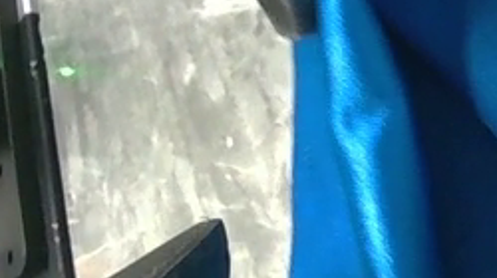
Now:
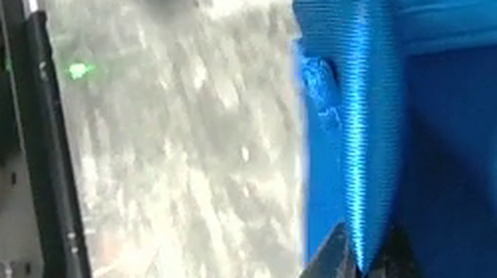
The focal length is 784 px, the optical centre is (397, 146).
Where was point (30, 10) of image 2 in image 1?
[24, 12]
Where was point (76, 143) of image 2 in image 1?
[63, 139]
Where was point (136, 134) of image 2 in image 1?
[124, 127]
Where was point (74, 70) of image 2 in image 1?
[64, 71]
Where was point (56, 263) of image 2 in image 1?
[38, 252]
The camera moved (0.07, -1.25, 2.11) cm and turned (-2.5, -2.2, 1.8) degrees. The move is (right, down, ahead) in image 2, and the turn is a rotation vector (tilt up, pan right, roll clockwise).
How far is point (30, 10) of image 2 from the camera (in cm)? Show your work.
Match in image 1: (24, 12)
Lens distortion: small
Corrected for the turn = (24, 12) rotated by (2.5, 2.2, -1.8) degrees = (53, -10)
Shift in x = 53 - 30 = 23 px
Pixels from centre = 53 - 397 = -344 px
Depth = (focal length × move right - pixels from centre × move ahead) / shift = (784 × 0.07 - (-344) × 2.11) / 23 = (54.88 - (-725.84)) / 23 = 780.72 / 23 = 33.9 cm
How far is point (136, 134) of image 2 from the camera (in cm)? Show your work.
Match in image 1: (124, 127)
Lens distortion: small
Corrected for the turn = (124, 127) rotated by (2.5, 2.2, -1.8) degrees = (156, 101)
Shift in y = 101 - 134 = -33 px
Pixels from centre = 101 - 146 = -45 px
Depth = (focal length × move down - pixels from centre × move ahead) / shift = (784 × (-1.25) - (-45) × 2.11) / (-33) = (-980 - (-94.95)) / (-33) = -885.05 / (-33) = 26.8 cm
